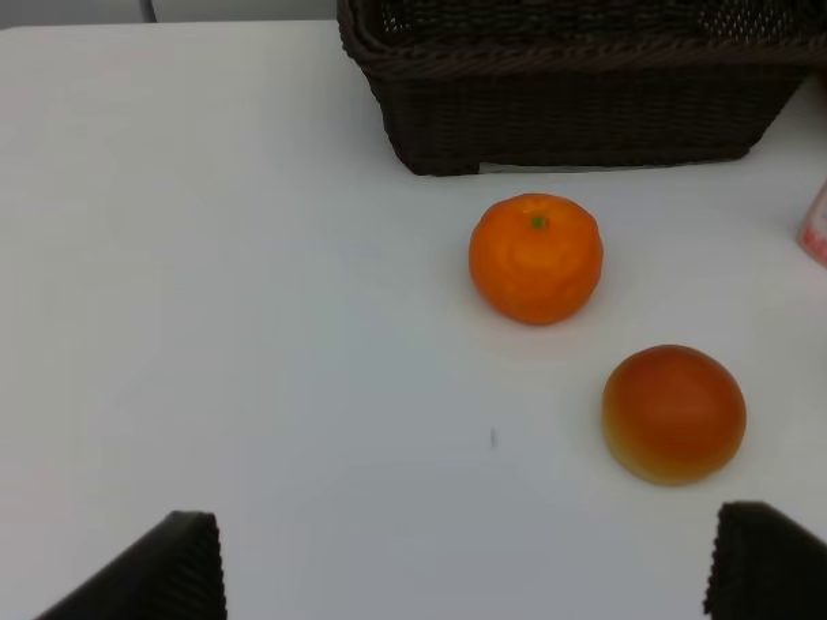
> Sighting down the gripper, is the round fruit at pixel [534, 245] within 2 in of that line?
no
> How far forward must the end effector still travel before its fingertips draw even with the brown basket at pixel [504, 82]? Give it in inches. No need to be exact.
14 in
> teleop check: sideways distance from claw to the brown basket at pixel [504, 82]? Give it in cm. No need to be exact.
right 3 cm
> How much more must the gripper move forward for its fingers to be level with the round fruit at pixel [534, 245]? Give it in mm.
296 mm
